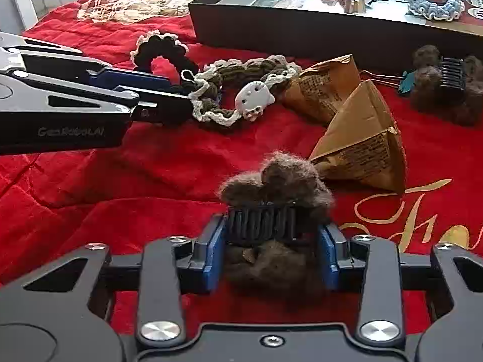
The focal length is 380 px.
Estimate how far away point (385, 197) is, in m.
0.18
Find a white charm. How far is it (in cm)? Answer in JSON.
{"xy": [255, 95], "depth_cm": 22.5}
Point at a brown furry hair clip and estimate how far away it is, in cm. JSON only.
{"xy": [450, 88], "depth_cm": 20.8}
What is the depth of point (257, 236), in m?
0.12
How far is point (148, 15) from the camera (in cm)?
41.7
